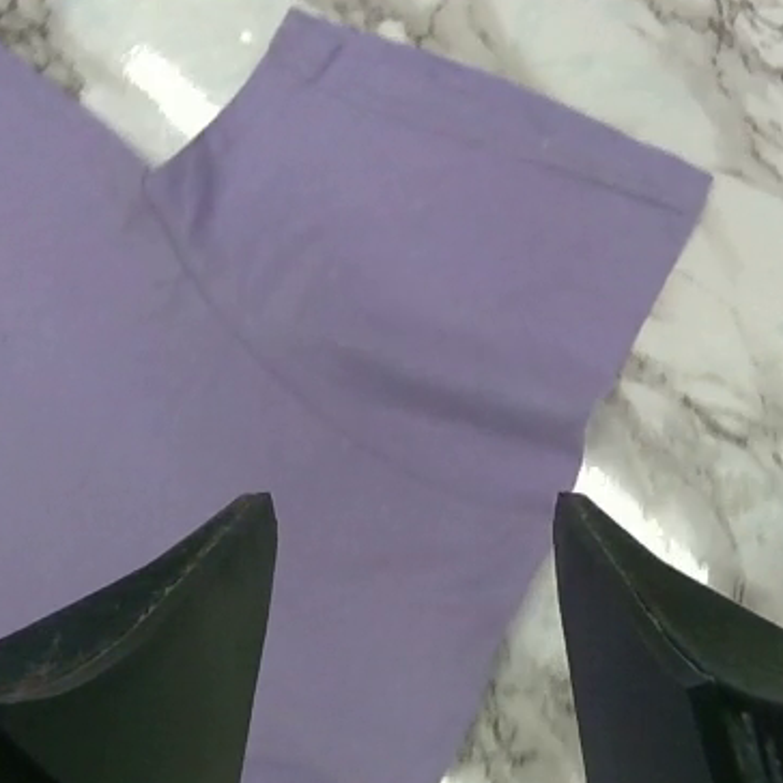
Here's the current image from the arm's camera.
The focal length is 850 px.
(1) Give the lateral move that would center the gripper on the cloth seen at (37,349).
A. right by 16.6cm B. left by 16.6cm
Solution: B
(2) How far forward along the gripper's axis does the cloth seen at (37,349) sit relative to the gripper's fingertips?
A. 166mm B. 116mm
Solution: A
